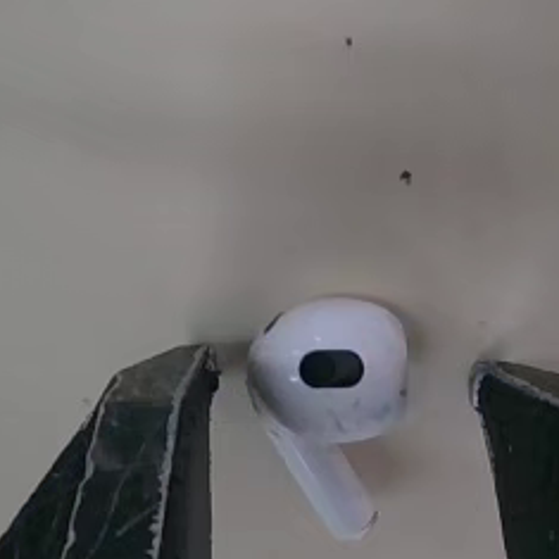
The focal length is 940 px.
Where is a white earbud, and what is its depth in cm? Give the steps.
Position in the image: (329, 360)
Edge pixels: (260, 418), (400, 418)
Size in pixels = 400 − 260 = 140 px
True size ≈ 1.6 cm
Distance from the camera = focal length × true size ÷ size in pixels = 940 × 1.6 ÷ 140 = 10.7 cm
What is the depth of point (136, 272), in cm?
10.1
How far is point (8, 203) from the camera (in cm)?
9.8
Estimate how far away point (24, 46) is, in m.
0.090
